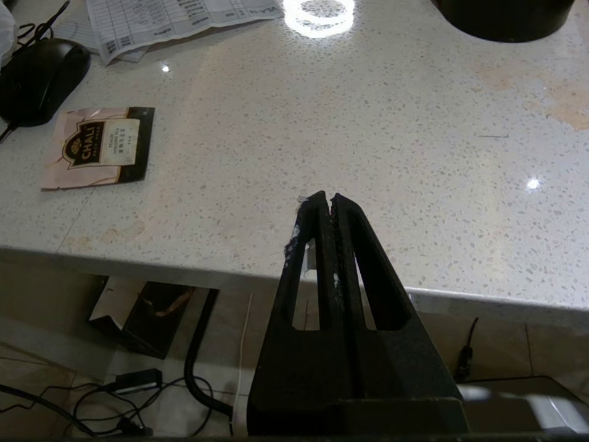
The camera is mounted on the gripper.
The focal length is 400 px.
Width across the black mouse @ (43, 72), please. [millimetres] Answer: The black mouse @ (43, 72) is roughly 73 mm across.
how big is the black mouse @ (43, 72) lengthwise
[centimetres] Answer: The span of the black mouse @ (43, 72) along its longest direction is 11.1 cm.
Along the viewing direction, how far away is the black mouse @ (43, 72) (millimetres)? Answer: Relative to the camera, the black mouse @ (43, 72) sits at a depth of 412 mm.
